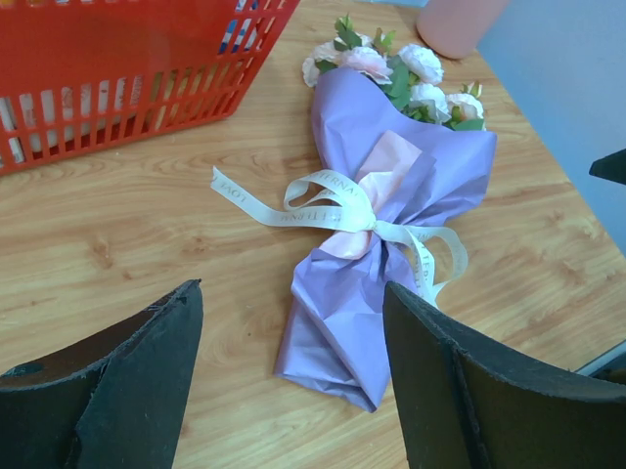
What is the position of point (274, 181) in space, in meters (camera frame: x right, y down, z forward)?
(-0.046, -0.063, 0.500)

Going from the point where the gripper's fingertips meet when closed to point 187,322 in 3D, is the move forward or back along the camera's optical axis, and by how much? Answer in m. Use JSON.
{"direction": "back", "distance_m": 0.025}

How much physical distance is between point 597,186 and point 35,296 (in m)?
0.883

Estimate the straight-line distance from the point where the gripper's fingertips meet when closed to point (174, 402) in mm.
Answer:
55

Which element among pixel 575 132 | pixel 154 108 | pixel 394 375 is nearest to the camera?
pixel 394 375

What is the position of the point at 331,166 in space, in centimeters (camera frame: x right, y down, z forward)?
(1.9, -7.3, 45.9)

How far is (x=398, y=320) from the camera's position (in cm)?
12.7

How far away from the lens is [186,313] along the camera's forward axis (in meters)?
0.122

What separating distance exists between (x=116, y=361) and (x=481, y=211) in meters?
0.624

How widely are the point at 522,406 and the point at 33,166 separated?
44.0 centimetres

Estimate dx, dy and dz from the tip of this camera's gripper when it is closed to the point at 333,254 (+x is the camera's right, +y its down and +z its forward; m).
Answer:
(0.026, 0.000, 0.259)

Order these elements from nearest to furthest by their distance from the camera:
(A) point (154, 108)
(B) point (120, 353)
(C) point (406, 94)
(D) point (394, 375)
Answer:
(B) point (120, 353)
(D) point (394, 375)
(A) point (154, 108)
(C) point (406, 94)

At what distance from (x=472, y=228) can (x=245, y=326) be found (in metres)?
0.366

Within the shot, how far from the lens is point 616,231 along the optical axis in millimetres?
779

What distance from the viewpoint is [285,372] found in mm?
370

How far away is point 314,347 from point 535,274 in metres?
0.391

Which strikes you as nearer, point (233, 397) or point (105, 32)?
point (105, 32)

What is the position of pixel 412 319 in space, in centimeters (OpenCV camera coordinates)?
(2.6, 2.2, 11.3)

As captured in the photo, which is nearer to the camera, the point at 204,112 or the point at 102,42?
the point at 102,42

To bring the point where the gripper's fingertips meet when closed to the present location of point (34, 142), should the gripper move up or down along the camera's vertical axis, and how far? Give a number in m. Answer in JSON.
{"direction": "up", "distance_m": 0.099}

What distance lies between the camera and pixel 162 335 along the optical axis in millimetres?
99

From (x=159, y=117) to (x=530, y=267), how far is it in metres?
0.529

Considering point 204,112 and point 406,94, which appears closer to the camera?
point 204,112

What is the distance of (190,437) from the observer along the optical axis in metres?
0.336

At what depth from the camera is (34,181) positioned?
0.384m

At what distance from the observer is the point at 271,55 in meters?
0.612

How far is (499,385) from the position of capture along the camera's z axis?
67 mm
